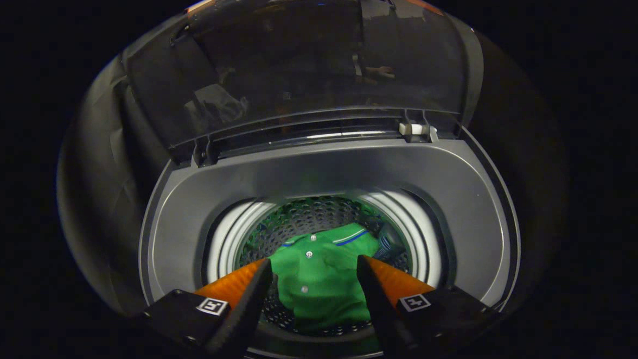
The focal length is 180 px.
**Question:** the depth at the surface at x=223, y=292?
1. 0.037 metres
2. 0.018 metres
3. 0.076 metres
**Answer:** 3.

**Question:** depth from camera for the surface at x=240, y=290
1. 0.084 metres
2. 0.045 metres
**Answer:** 1.

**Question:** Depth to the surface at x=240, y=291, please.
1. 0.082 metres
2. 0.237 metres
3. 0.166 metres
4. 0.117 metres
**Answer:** 1.

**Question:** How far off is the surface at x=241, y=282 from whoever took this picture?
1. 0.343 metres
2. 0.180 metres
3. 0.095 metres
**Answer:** 3.

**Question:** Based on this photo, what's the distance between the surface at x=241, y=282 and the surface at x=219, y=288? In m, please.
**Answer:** 0.019 metres.

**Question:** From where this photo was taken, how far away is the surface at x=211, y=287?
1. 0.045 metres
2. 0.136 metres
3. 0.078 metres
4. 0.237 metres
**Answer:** 3.

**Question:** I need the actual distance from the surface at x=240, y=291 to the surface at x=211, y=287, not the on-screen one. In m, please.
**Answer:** 0.022 metres.

